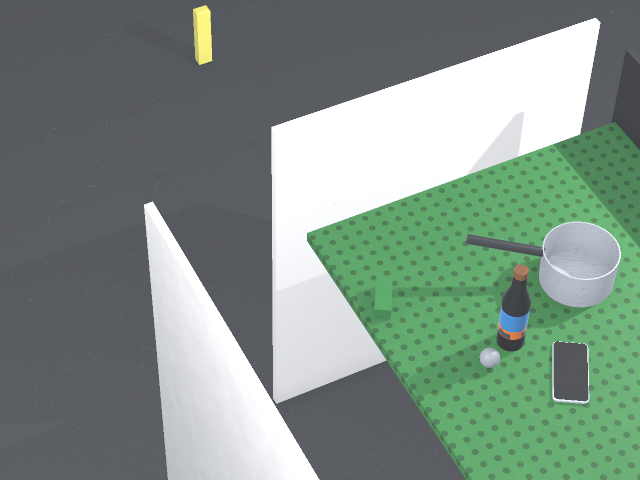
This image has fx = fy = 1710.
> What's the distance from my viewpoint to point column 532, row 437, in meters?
The depth is 3.5 metres.
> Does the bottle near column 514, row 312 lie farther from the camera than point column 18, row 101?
no
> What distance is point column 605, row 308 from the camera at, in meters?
3.7 metres, roughly.
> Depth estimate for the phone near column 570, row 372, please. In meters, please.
Close to 3.6 metres.
